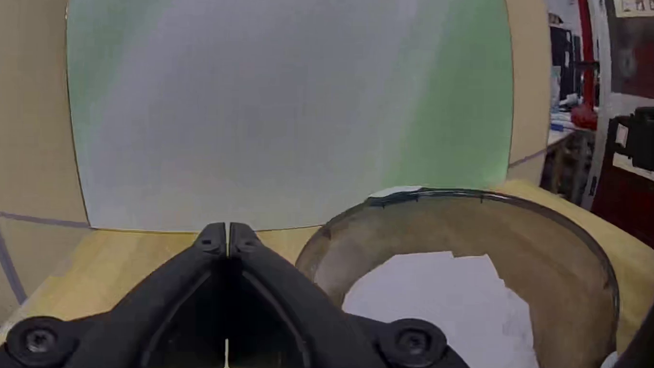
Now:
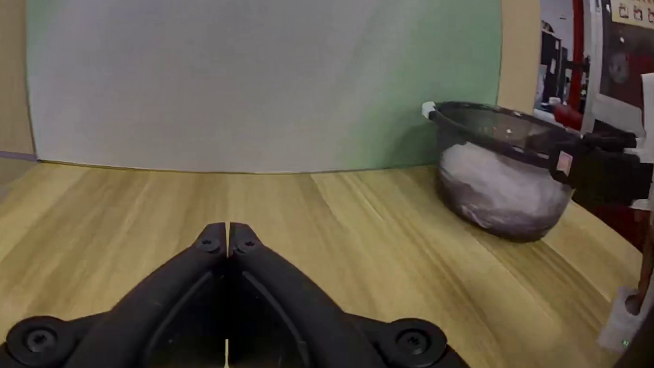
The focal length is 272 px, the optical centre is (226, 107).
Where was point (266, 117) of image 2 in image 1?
[305, 178]
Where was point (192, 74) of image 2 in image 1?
[235, 146]
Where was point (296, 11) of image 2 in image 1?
[325, 79]
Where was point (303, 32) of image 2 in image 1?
[333, 98]
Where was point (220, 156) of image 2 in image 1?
[265, 215]
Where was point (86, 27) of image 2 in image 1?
[131, 107]
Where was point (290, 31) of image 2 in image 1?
[321, 99]
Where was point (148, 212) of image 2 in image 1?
hidden
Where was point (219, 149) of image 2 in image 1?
[263, 209]
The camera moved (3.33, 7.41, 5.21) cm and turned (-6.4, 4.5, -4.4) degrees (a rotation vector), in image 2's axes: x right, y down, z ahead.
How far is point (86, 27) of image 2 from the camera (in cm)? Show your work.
Match in image 1: (131, 107)
Lens distortion: too large to triangulate
Depth ≈ 44.8 cm
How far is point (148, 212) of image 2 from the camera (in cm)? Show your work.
Match in image 1: hidden, so can't triangulate
Depth ≈ 37.9 cm
